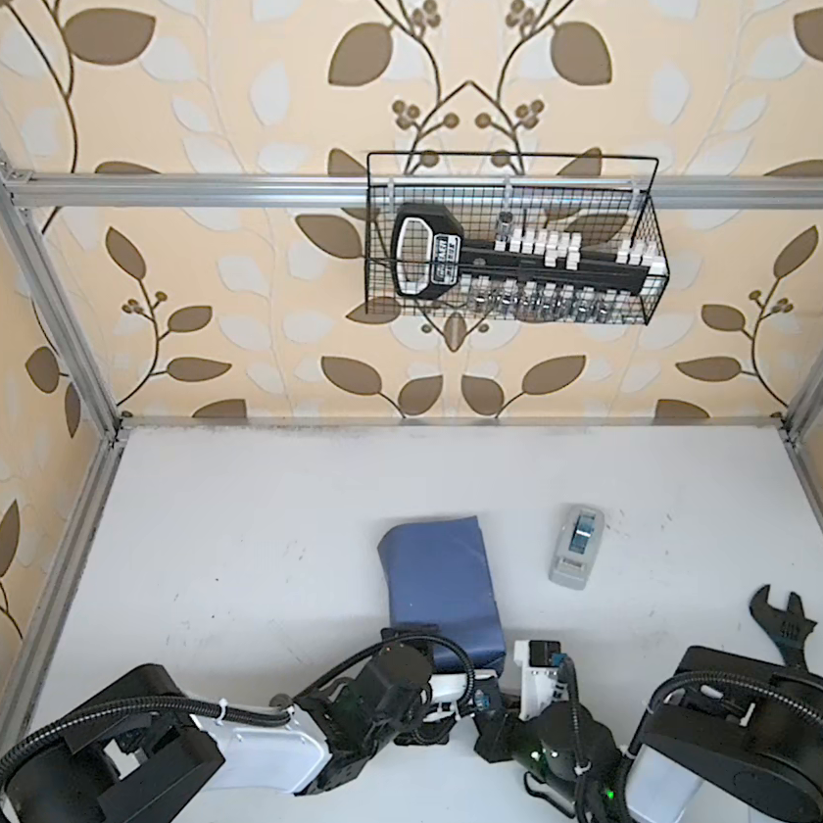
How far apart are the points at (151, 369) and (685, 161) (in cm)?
84.9
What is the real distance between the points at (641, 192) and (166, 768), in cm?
84.8
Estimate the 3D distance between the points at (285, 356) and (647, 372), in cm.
59.0
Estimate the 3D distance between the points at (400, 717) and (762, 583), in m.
0.591
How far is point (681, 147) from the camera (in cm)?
90.3
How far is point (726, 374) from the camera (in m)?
1.182
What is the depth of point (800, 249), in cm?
100.4
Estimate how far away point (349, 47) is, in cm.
82.0
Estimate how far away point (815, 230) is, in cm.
99.0
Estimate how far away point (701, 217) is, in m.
0.971
